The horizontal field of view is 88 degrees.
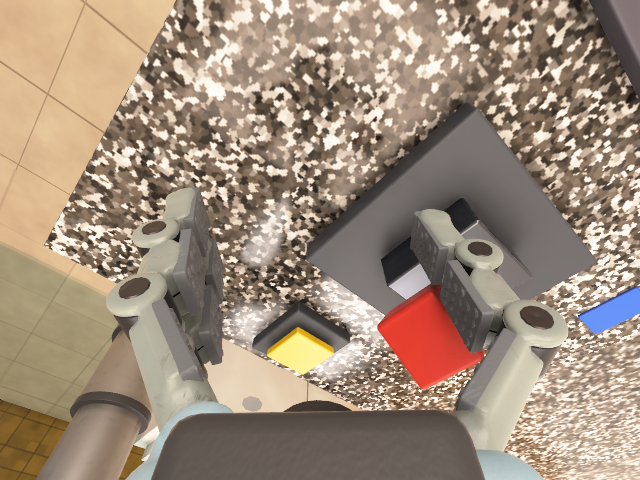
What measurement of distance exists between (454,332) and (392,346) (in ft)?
0.080

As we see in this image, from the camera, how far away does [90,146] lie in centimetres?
108.5

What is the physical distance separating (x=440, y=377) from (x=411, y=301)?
0.097ft

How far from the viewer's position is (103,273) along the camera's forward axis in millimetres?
273

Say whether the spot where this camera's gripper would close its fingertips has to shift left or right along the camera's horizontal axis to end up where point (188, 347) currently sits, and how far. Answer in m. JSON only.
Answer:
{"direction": "left", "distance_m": 0.036}

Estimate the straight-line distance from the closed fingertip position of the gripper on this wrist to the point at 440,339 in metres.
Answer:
0.062

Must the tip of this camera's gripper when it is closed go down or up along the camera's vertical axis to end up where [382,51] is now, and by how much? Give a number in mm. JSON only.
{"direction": "up", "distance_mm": 98}

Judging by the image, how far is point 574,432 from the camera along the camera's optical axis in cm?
42.7

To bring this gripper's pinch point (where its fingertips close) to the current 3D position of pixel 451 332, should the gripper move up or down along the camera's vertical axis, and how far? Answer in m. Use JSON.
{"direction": "down", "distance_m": 0.038}

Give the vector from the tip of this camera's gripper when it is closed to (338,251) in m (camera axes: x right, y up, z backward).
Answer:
(0.009, -0.013, -0.092)

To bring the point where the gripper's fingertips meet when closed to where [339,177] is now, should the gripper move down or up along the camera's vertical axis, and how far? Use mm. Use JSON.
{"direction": "up", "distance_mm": 37}

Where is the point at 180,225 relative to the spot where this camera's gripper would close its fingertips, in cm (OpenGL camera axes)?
(-5.4, 0.0, 2.7)

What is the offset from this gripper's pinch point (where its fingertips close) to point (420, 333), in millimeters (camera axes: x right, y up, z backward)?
(34, -40, 21)

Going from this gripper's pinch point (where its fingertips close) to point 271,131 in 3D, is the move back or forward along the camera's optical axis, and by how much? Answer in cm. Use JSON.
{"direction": "forward", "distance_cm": 6.1}

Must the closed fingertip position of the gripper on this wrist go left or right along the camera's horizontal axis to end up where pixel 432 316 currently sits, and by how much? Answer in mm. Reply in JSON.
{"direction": "right", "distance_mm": 37}

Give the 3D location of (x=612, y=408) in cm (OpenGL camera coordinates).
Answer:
(34.6, -19.9, -39.4)

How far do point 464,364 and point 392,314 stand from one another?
30 millimetres

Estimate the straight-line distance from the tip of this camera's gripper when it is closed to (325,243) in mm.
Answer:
88

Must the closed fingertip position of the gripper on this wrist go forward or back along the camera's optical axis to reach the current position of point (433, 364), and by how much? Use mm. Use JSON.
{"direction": "back", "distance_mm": 22}

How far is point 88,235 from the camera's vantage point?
25.1 cm
